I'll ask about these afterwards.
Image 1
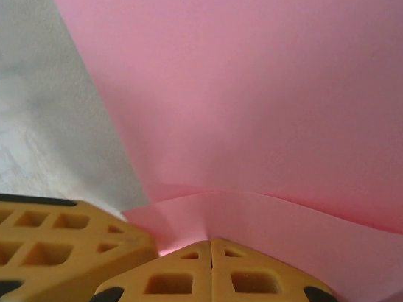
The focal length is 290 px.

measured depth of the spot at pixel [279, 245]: 7.1 cm
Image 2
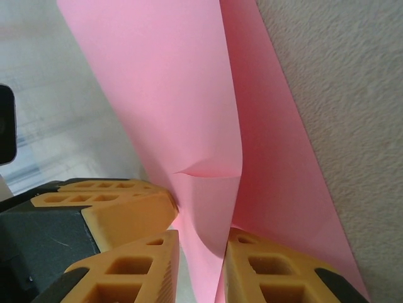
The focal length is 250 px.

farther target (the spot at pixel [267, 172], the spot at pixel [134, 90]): the spot at pixel [134, 90]
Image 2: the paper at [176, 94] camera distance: 9.2 cm
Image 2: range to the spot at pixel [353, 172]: 5.8 cm
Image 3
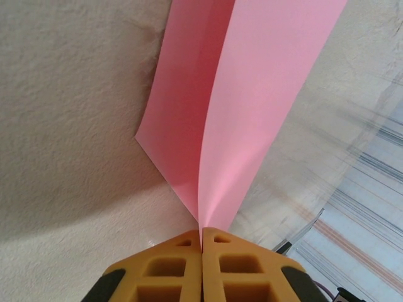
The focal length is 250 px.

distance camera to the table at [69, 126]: 6.3 cm
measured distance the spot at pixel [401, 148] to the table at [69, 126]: 68.4 cm
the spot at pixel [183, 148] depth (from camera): 8.9 cm
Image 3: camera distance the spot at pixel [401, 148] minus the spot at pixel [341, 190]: -9.6 cm
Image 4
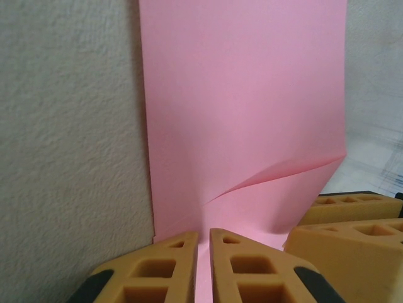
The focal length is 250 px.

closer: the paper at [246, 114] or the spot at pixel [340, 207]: the paper at [246, 114]
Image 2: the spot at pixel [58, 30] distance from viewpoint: 15.2 cm
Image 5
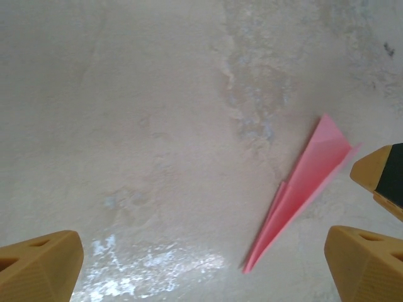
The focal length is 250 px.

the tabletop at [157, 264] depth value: 18.8 cm
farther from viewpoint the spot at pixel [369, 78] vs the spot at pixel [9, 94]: the spot at pixel [369, 78]
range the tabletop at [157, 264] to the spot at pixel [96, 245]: 5.0 cm
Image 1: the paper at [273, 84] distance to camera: 5.3 cm
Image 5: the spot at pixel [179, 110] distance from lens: 19.9 cm
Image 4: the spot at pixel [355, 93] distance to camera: 15.7 cm
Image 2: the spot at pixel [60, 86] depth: 19.4 cm
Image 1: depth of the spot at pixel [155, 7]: 6.4 cm
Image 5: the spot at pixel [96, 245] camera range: 16.7 cm
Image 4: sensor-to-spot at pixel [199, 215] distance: 8.9 cm
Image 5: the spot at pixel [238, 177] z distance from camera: 22.7 cm
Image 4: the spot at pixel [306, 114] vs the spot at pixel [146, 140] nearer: the spot at pixel [146, 140]
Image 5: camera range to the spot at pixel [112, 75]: 17.4 cm
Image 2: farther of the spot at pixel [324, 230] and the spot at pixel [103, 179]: the spot at pixel [103, 179]
